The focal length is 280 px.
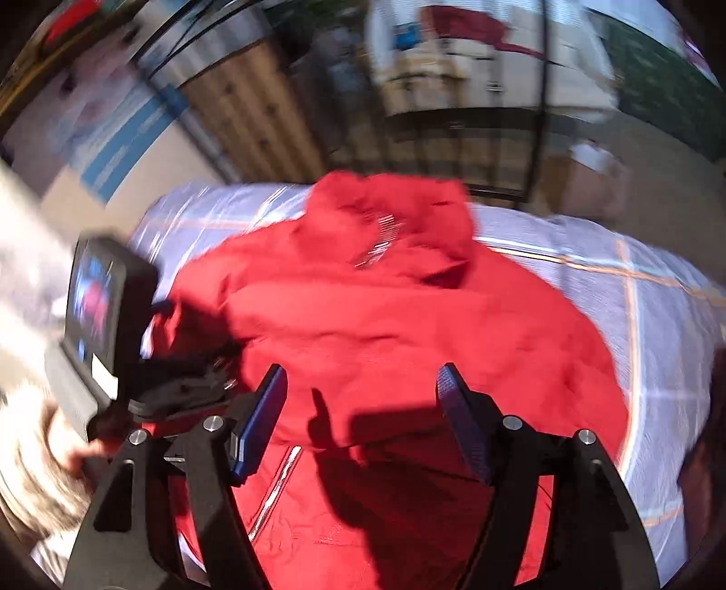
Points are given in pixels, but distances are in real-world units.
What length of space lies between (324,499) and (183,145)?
1.273m

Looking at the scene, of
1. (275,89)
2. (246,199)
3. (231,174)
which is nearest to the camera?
(246,199)

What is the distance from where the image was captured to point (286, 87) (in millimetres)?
630

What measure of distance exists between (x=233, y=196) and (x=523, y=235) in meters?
0.508

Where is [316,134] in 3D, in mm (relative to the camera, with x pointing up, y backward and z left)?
(529, -806, 153)

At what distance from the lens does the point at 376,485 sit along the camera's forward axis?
17.5 cm

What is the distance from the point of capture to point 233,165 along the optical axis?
1.019 metres

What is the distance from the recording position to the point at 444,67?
2.507ft

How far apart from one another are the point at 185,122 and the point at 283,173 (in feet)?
1.698

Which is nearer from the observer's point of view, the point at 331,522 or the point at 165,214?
the point at 331,522

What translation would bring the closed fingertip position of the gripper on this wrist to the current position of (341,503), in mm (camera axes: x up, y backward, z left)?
(-130, -44, 18)

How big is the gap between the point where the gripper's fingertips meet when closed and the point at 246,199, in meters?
0.454

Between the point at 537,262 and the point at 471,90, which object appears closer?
the point at 537,262

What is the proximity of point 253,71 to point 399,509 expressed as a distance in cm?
99.1

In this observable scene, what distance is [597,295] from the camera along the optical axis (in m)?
0.234

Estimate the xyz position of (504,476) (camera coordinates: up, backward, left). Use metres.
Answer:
(-0.047, -0.052, -0.036)

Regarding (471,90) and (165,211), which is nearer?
(165,211)

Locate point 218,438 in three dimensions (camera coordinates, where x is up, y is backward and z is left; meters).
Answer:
(-0.044, -0.068, 0.044)

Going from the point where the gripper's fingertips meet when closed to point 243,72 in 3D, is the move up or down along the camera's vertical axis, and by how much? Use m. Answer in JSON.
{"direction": "up", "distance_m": 0.709}

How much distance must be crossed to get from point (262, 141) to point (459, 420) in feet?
3.492

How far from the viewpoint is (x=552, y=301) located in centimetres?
19.4

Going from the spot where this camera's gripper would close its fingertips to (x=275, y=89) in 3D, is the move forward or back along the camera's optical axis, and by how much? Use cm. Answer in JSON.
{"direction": "forward", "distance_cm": 51.0}

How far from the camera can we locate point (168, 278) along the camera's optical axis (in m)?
0.440

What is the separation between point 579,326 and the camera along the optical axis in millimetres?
175

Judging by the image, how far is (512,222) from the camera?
1.016 ft

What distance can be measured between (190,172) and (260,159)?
0.334 m

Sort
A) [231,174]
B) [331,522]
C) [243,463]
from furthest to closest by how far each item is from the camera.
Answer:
1. [231,174]
2. [331,522]
3. [243,463]
